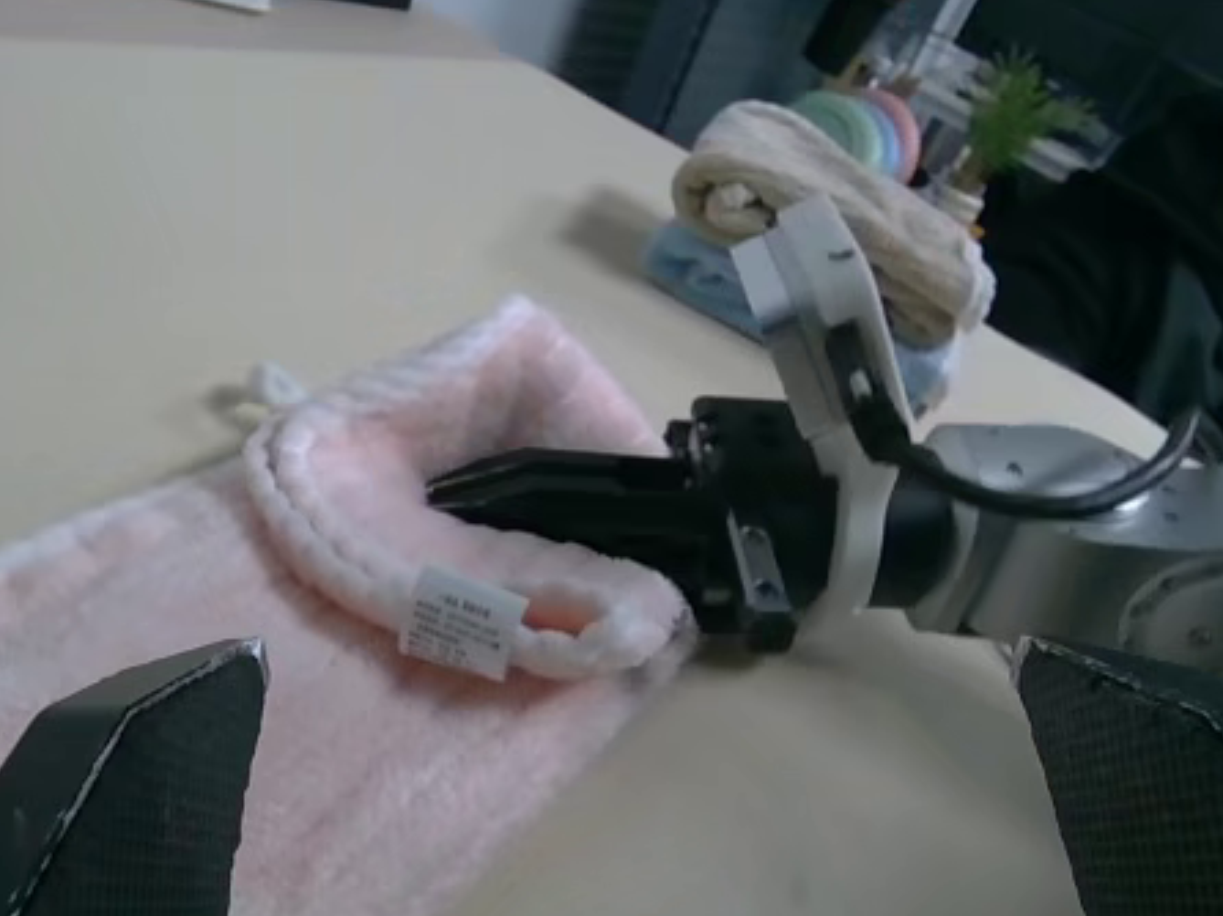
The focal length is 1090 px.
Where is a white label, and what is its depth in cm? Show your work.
Position in the image: (462, 626)
Edges: (413, 608), (513, 639)
Size in the image = √((513 - 413)² + (639 - 608)²) = 105 px
Real size ≈ 2.2 cm
Depth = focal length · real size / size in the image = 1090 · 2.2 / 105 = 22.8 cm
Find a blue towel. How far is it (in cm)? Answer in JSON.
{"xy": [686, 264], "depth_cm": 54.3}
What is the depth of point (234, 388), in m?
0.315
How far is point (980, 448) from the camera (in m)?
0.300
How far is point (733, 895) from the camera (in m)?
0.235
